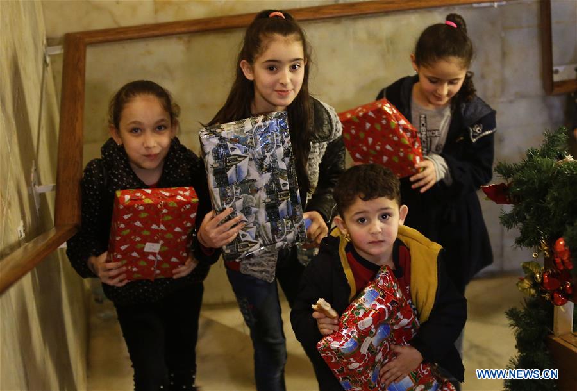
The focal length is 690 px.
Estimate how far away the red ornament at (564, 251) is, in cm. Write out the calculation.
Edges: (559, 237), (566, 270)
True size ≈ 8.7 cm
Size in the image = √((566 - 559)² + (270 - 237)²) = 34 px
Distance = focal length · true size / size in the image = 690 · 8.7 / 34 = 176.6 cm
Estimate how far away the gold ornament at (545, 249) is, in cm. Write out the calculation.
Edges: (542, 240), (548, 257)
True size ≈ 5.4 cm
Size in the image = √((548 - 542)² + (257 - 240)²) = 18 px
Distance = focal length · true size / size in the image = 690 · 5.4 / 18 = 207.0 cm
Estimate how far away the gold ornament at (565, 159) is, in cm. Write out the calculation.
Edges: (557, 161), (575, 159)
True size ≈ 5.0 cm
Size in the image = √((575 - 557)² + (161 - 159)²) = 18 px
Distance = focal length · true size / size in the image = 690 · 5.0 / 18 = 191.7 cm
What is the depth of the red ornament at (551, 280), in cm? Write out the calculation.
Edges: (548, 270), (548, 291)
True size ≈ 5.9 cm
Size in the image = 291 - 270 = 21 px
Distance = focal length · true size / size in the image = 690 · 5.9 / 21 = 193.9 cm
